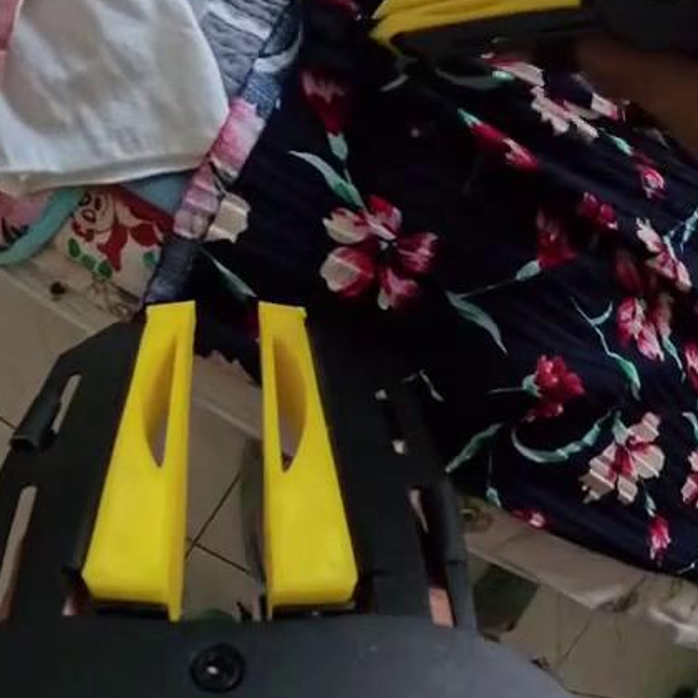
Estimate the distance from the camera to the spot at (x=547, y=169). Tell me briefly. Depth: 29.3 cm.
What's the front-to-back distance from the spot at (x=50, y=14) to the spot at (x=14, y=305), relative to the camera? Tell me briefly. Estimated 47.1 cm.
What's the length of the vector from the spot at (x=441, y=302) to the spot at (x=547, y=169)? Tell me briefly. I get 12.4 cm.
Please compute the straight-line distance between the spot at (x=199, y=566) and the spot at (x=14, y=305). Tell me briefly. It comes to 56.6 cm.
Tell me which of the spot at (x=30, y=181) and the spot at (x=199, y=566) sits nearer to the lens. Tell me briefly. That would be the spot at (x=30, y=181).
